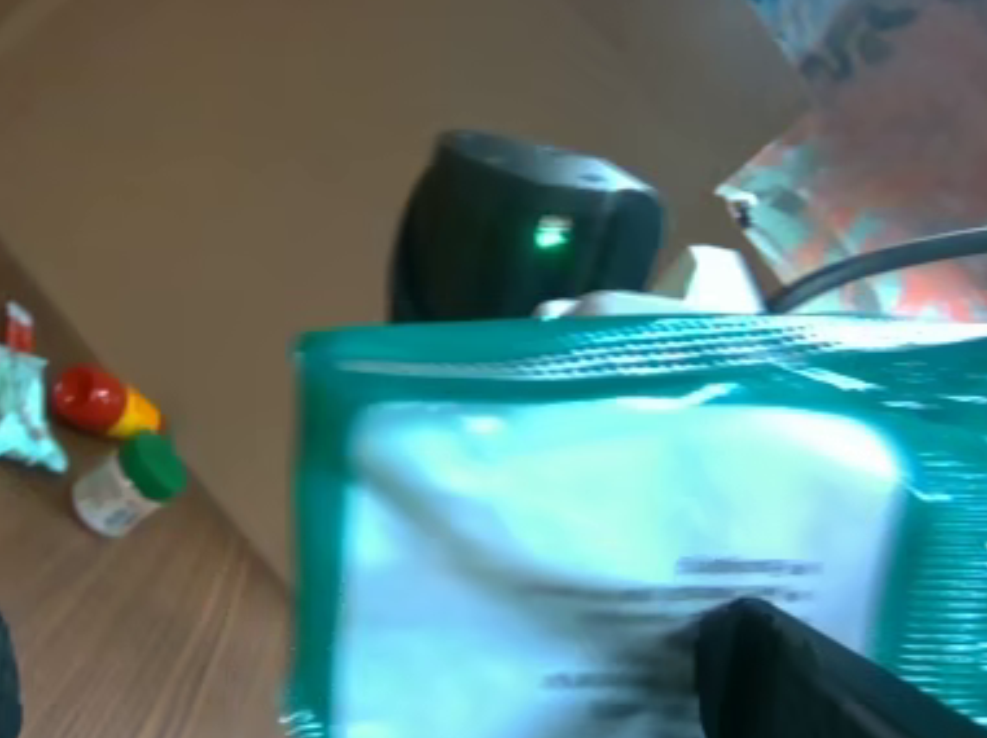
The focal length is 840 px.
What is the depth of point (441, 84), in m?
0.93
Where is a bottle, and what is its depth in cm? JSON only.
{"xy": [141, 475], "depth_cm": 75.5}
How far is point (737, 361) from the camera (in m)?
0.11
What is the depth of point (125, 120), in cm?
92.9
